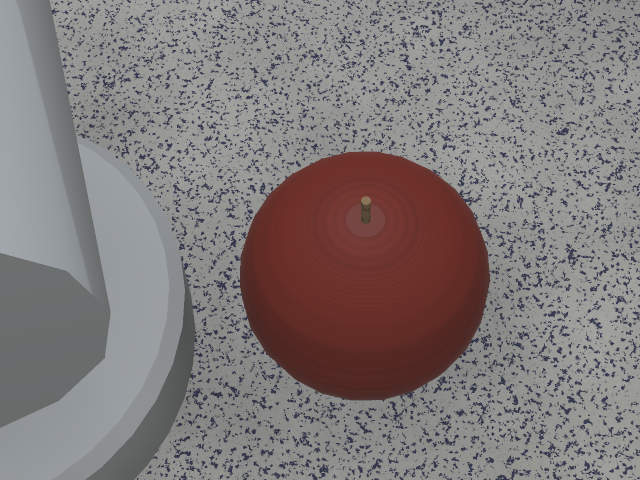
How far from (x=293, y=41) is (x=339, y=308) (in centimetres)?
14.4

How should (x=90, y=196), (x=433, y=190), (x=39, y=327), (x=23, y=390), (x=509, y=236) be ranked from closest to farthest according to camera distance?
(x=39, y=327) < (x=23, y=390) < (x=433, y=190) < (x=90, y=196) < (x=509, y=236)

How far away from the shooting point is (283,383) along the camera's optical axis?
1.208 feet

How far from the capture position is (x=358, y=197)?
0.323m

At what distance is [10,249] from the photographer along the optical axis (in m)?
0.226

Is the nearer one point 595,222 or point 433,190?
point 433,190

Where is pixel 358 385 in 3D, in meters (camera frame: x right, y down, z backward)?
(0.010, 0.039, -0.328)

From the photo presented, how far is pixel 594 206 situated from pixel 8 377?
0.206 metres

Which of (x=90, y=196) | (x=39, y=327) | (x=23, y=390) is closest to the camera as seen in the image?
(x=39, y=327)

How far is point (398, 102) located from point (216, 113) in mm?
62

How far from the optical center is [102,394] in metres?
0.331

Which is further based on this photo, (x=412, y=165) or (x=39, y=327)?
(x=412, y=165)

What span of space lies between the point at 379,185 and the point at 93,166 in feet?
0.305

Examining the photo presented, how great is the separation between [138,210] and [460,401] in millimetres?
111

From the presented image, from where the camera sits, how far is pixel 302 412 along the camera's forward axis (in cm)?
36.4

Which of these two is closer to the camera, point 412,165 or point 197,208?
point 412,165

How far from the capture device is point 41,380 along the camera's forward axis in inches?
10.83

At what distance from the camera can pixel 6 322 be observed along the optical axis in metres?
0.247

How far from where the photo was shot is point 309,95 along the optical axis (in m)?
0.418

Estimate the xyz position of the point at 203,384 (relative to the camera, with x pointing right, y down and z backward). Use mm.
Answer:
(-35, 44, -369)

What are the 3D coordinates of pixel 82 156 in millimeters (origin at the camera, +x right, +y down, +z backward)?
(-72, -25, -367)

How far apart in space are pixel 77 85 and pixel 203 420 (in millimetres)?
132

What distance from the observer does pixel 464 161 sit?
1.325 ft
